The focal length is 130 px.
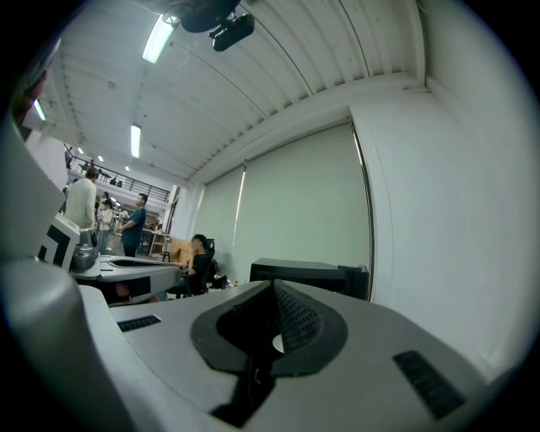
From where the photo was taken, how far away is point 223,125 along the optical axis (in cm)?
218.9

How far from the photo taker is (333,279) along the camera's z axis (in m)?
0.446

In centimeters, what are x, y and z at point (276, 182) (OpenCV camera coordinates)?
(6.5, -50.1, 192.4)

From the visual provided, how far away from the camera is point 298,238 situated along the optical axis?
4.778 ft

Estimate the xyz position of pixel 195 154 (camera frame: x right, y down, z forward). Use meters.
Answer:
(-2.068, -1.629, 2.951)

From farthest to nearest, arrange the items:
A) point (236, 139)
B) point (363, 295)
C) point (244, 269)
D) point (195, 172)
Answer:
point (195, 172) > point (236, 139) > point (244, 269) > point (363, 295)

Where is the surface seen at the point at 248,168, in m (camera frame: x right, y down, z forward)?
(-0.486, -0.966, 2.513)

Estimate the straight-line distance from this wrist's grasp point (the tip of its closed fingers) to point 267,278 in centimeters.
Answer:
38.8

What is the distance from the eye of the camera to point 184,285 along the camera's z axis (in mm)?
1386

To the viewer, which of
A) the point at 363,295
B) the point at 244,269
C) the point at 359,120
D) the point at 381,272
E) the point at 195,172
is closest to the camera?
the point at 363,295

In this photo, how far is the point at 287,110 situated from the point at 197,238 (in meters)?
2.561

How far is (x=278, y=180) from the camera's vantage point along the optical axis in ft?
6.274

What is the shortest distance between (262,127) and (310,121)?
2.930 feet

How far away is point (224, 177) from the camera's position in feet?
9.943

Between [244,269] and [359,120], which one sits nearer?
[359,120]

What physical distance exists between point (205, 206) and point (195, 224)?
622 millimetres

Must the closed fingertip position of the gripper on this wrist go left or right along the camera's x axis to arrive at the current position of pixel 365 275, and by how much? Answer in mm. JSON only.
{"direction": "right", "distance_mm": 364}

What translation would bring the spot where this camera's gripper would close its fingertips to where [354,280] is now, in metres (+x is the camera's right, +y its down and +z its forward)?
(0.331, 0.204, 0.312)

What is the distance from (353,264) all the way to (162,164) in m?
5.151

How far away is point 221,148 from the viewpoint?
281.4 centimetres

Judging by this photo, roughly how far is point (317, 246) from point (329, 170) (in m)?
0.931

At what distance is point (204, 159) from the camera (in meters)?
3.136

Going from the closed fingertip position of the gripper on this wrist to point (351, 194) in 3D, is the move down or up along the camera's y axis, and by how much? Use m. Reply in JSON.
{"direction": "up", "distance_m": 0.272}

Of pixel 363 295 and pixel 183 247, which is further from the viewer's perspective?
pixel 183 247

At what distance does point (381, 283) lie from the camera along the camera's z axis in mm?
675

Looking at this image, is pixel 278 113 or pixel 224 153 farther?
pixel 224 153

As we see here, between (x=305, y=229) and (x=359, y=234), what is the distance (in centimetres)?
56.8
